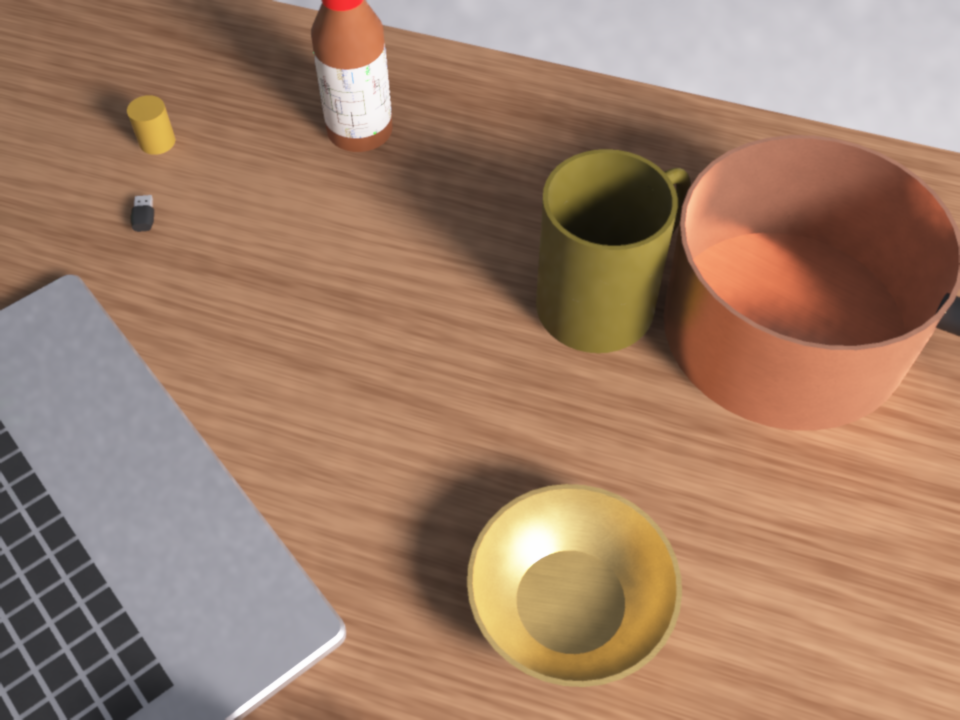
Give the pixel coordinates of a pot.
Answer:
[808, 279]

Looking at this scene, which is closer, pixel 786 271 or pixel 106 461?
pixel 106 461

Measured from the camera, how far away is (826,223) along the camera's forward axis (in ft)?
2.505

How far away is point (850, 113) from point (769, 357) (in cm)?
169.4

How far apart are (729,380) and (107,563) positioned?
390 millimetres

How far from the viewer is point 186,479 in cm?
66.5

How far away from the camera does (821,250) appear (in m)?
0.774

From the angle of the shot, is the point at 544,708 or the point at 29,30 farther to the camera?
the point at 29,30

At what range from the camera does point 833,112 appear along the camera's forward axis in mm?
2162

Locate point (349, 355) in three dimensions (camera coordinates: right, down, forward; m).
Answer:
(-0.087, -0.003, 0.730)

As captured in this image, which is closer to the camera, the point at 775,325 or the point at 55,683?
the point at 55,683

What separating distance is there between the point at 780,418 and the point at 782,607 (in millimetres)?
121

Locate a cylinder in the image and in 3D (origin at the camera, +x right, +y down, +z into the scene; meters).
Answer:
(151,124), at (-0.244, -0.175, 0.809)

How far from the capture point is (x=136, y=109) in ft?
2.663

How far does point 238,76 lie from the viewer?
88.1 cm

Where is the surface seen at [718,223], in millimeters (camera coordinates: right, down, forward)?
(166, -95, 757)

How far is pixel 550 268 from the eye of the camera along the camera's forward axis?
0.686 meters

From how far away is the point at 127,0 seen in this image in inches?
36.79

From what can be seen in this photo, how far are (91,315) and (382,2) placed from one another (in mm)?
1781
